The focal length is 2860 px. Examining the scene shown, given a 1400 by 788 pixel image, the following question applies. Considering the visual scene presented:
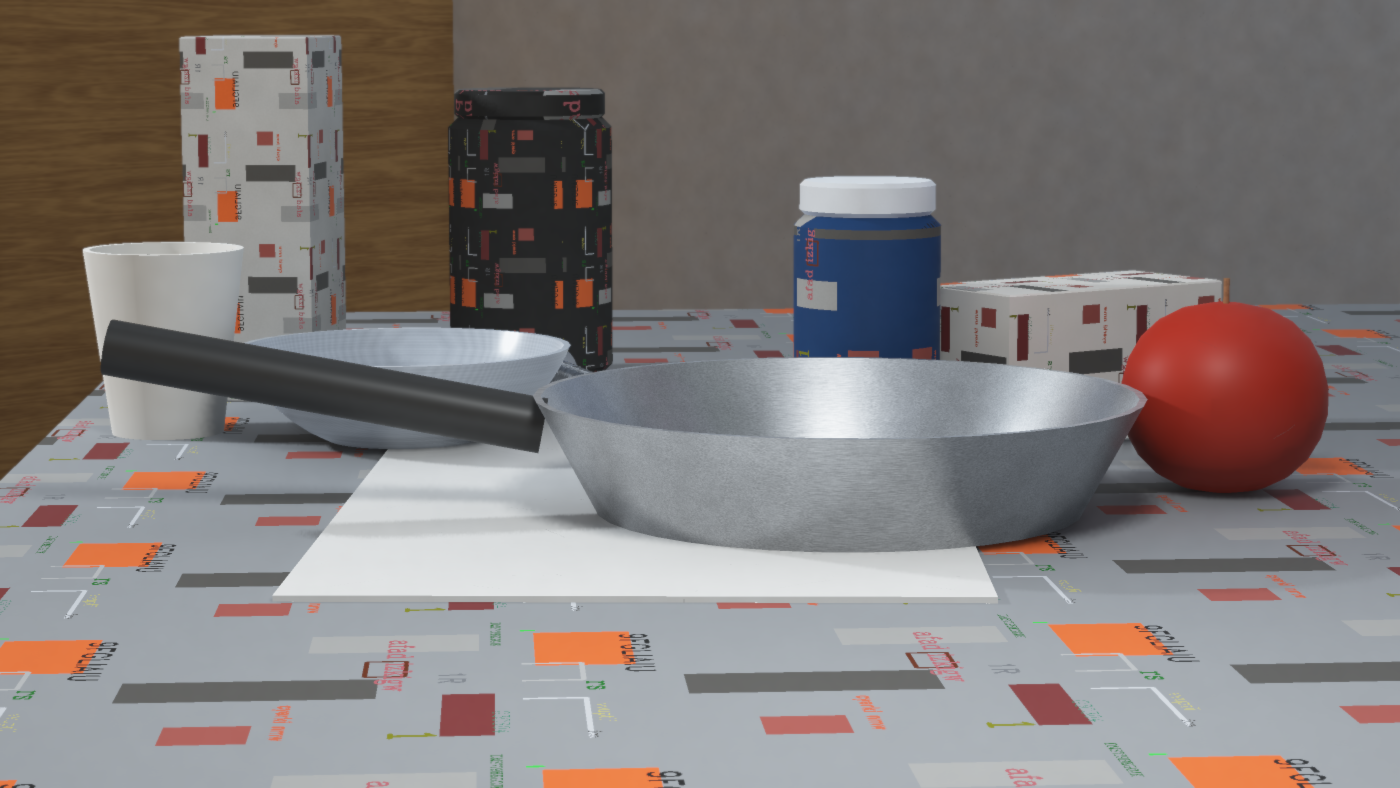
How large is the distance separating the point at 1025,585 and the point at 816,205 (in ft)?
1.035

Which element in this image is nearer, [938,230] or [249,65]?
[938,230]

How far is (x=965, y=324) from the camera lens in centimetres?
128.5

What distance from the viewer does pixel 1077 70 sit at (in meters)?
4.556

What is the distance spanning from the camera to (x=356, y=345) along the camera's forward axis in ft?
4.506

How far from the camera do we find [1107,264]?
14.952ft

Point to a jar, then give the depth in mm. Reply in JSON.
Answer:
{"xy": [533, 216], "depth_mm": 1490}

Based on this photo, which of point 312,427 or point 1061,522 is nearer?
point 1061,522

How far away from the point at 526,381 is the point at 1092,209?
3379mm

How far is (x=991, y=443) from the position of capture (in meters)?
1.020

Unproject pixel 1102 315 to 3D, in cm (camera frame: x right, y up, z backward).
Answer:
(18.1, 3.5, -129.0)

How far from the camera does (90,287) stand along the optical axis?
1324mm

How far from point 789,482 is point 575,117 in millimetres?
516

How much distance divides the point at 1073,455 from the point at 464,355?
0.410 m

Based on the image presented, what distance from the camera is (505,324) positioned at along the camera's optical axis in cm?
149.9

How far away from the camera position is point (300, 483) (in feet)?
3.942

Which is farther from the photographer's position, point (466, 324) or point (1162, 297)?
point (466, 324)

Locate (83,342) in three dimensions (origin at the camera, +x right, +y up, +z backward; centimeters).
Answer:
(-103.8, 8.7, -482.1)

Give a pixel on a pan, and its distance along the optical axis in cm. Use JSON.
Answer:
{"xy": [726, 469], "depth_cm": 102.6}
